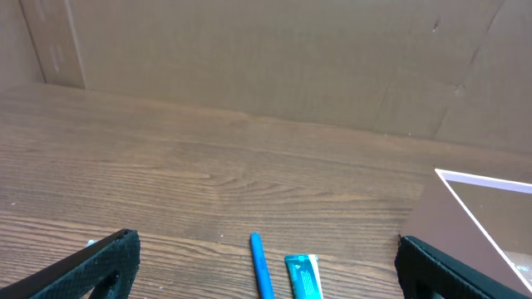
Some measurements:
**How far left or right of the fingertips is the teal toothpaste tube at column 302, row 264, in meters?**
0.037 to the right

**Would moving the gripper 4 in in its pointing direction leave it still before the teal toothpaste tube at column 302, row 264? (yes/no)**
Yes.

